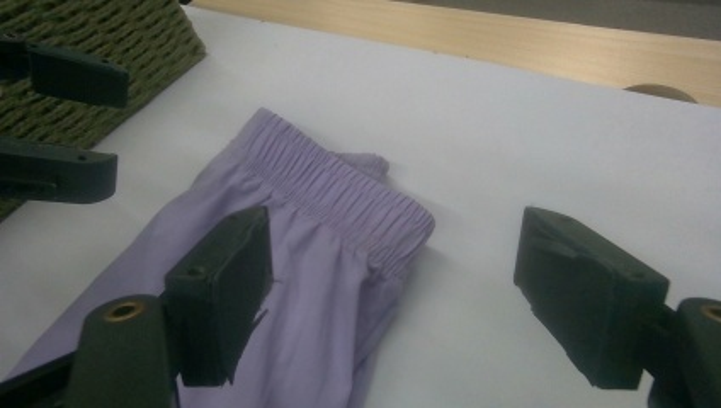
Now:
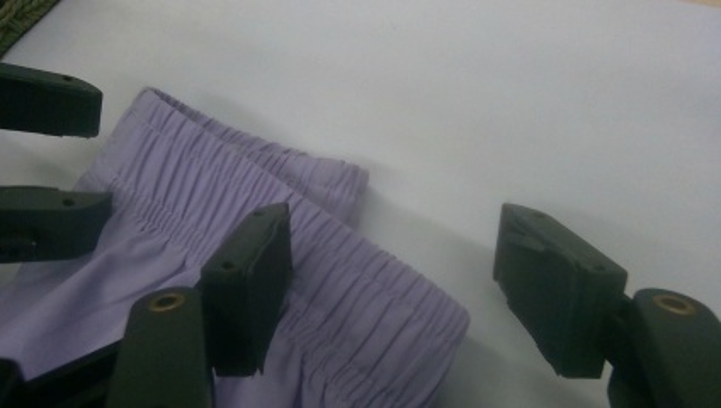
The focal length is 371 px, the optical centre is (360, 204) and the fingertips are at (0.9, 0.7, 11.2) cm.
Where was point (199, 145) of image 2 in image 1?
[287, 131]
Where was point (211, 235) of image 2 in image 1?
[289, 178]
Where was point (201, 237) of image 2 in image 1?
[282, 180]
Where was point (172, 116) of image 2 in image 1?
[274, 117]
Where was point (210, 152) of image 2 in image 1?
[293, 135]
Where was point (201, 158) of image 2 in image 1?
[288, 138]
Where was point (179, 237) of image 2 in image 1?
[269, 180]
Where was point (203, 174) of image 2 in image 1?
[288, 146]
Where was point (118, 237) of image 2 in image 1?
[234, 177]
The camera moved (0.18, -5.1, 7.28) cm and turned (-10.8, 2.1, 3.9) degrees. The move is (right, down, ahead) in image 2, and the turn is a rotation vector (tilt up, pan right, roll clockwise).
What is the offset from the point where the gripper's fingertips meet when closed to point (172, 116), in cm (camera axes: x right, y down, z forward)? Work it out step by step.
Same point in image 1: (274, 117)
Lens distortion: small
Without the rotation = (274, 117) rotated by (10.8, -2.1, -3.9) degrees = (245, 45)
Parallax in x = 245 - 172 = 73 px
Pixels from centre = 245 - 360 = -115 px
Depth = (focal length * move right - pixels from centre * move ahead) / parallax = (371 * 0.18 - (-115) * 7.28) / 73 = (66.78 - (-837.2)) / 73 = 903.98 / 73 = 12.4 cm
Right of the camera = (x - centre x) * depth / focal length = (172 - 360) * 12.4 / 371 = -6.3 cm
Down from the camera = (y - centre y) * depth / focal length = (116 - 204) * 12.4 / 371 = -2.9 cm
Offset = (right, down, depth) - fingertips = (-6.3, -2.9, 12.4) - (0.9, 0.7, 11.2) = (-7.2, -3.6, 1.2) cm
Would closing now pinch that exact spot? no
